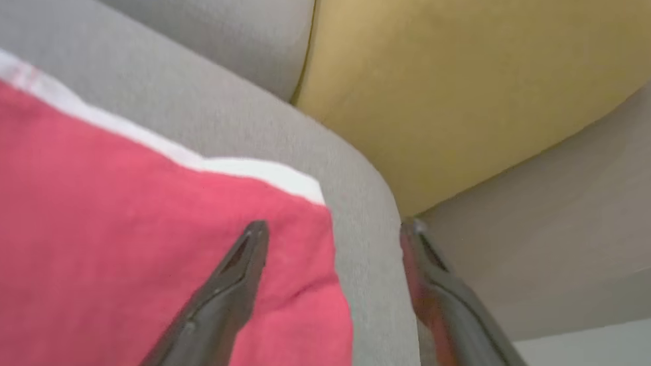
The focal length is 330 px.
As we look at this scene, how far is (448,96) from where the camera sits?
0.371m

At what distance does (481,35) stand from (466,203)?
11.88 inches

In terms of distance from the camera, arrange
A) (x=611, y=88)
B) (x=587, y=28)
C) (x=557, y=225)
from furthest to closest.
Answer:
(x=557, y=225)
(x=611, y=88)
(x=587, y=28)

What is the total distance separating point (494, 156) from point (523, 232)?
5.09 inches

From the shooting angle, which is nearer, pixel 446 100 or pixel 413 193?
pixel 446 100

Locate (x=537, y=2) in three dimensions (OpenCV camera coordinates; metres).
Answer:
(0.196, -0.167, 0.304)

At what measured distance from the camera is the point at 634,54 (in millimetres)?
335

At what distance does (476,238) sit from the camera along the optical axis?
0.523 meters

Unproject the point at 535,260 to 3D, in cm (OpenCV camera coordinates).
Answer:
(29.5, 10.8, 44.6)

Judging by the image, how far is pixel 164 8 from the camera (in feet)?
1.219

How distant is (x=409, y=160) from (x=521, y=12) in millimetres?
200

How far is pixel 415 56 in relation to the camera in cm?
35.7

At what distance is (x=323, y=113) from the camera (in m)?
0.452

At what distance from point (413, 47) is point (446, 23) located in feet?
0.124

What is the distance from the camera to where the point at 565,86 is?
0.355 m

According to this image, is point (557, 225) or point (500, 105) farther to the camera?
point (557, 225)

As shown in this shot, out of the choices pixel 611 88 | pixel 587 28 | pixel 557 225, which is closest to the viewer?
pixel 587 28

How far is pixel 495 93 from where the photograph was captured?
0.362 meters

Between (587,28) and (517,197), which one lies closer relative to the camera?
(587,28)

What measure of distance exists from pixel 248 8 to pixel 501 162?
404mm

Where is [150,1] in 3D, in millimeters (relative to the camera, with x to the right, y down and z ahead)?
(-191, -198, 366)

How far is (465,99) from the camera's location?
1.214 feet

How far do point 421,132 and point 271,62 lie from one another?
220 millimetres
